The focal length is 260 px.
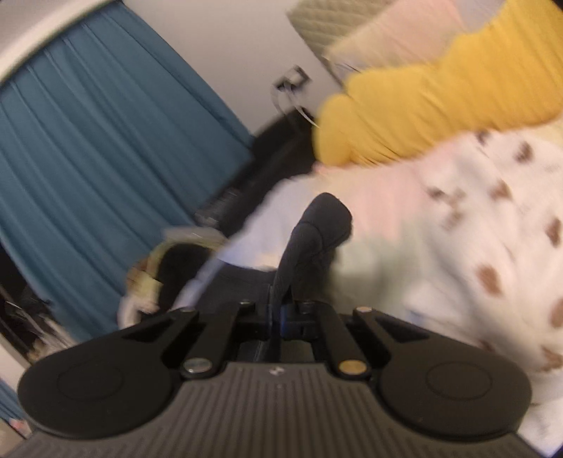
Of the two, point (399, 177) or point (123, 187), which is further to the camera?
point (123, 187)

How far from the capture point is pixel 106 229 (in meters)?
1.30

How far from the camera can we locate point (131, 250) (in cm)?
138.1

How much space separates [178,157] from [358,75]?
1270mm

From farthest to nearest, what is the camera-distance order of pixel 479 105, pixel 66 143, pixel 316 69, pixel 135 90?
pixel 135 90 > pixel 66 143 > pixel 316 69 > pixel 479 105

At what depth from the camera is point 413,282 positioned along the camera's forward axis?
0.21 metres

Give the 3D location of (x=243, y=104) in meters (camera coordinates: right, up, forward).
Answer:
(-0.208, 0.775, 1.492)

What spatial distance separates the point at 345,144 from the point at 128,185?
4.285ft

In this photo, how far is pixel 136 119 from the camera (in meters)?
1.35

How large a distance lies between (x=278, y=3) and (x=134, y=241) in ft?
4.71

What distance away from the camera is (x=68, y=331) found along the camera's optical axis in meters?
1.02

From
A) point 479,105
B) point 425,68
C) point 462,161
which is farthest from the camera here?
point 425,68

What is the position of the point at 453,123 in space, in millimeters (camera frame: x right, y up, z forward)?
(284, 169, 328)

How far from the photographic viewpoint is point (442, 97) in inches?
13.02

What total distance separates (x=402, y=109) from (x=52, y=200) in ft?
5.63

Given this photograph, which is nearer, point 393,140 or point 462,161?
point 462,161

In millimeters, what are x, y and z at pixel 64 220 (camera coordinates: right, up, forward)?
(-1246, 50, 1168)

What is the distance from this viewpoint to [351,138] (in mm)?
545

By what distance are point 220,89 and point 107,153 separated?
0.83 m

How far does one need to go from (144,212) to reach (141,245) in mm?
199

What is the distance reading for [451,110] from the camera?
0.32m

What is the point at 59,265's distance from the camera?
1142mm

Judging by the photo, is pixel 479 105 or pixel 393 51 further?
pixel 393 51
